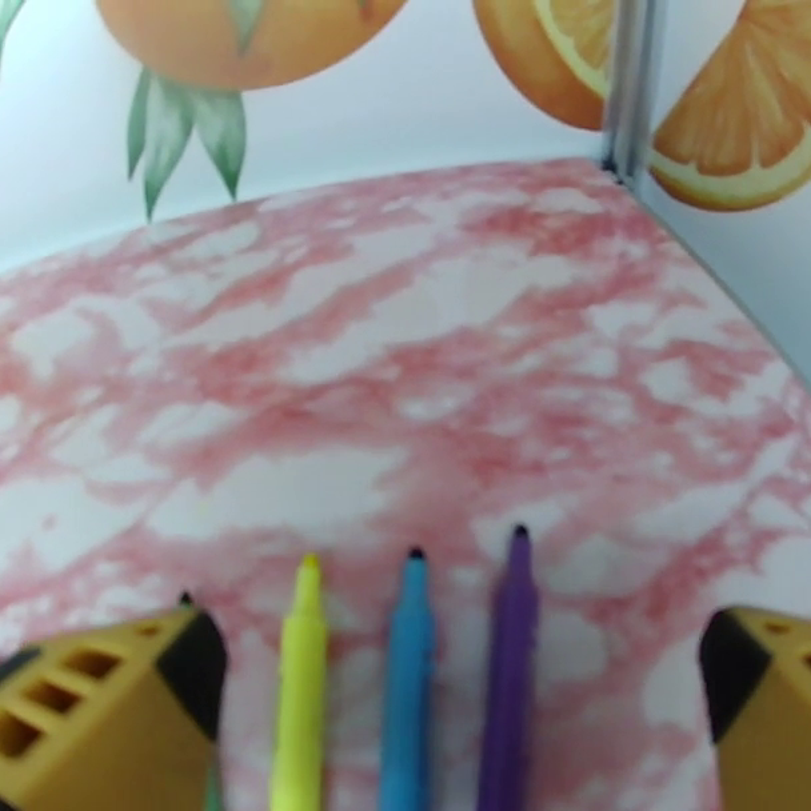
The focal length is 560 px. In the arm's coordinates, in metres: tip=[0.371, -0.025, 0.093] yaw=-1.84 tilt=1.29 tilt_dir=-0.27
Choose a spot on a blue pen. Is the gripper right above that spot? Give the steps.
Blue pen: pixel (404, 727)
Going straight down, the gripper lands at: (471, 738)
Gap right in the image: about -0.020 m
Gap up in the image: about 0.001 m
Image right, in the arm's axes = (cos(yaw), sin(yaw)) = (cos(-1.84), sin(-1.84)) = (-0.266, -0.964)
Image up, in the arm's axes = (-sin(yaw), cos(yaw)) = (0.964, -0.266)
Move = gap right * image right + gap up * image up = -0.020 * (-0.266, -0.964) + 0.001 * (0.964, -0.266) = (0.006, 0.019) m
Target = tip + move = (0.371, -0.025) + (0.006, 0.019) = (0.377, -0.006) m
Distance to move = sqrt(0.006^2 + 0.019^2) = 0.01992 m
Lined up (within 0.02 m)? 0.01992 < 0.02, so yes
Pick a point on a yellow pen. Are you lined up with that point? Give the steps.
Yellow pen: pixel (298, 747)
Going straight down, the gripper lands at: (471, 738)
Gap right in the image: about -0.051 m
Gap up in the image: about -0.009 m
Image right, in the arm's axes = (cos(yaw), sin(yaw)) = (cos(-1.84), sin(-1.84)) = (-0.266, -0.964)
Image up, in the arm's axes = (-sin(yaw), cos(yaw)) = (0.964, -0.266)
Move = gap right * image right + gap up * image up = -0.051 * (-0.266, -0.964) + (-0.009) * (0.964, -0.266) = (0.005, 0.052) m
Target = tip + move = (0.371, -0.025) + (0.005, 0.052) = (0.376, 0.027) m
Distance to move = sqrt(0.005^2 + 0.052^2) = 0.052 m
Lined up (within 0.02 m)? 0.052 >= 0.02, so no
